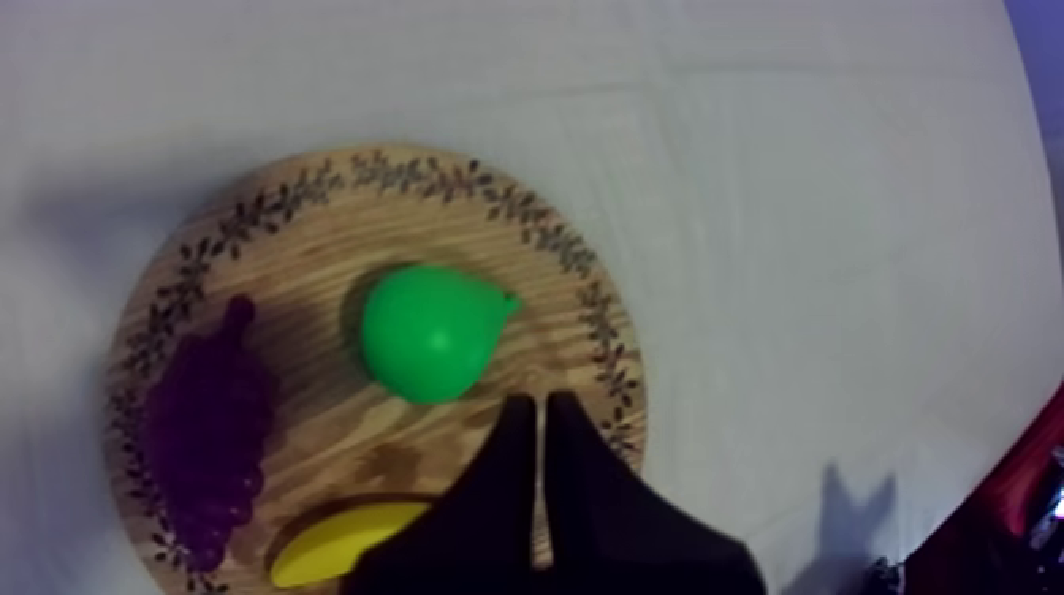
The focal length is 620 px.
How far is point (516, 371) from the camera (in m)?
0.37
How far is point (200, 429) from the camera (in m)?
0.25
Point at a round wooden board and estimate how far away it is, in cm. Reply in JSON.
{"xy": [341, 214], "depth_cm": 32.7}
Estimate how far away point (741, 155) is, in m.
0.45
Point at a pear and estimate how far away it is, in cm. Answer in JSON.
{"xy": [437, 312], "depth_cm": 29.1}
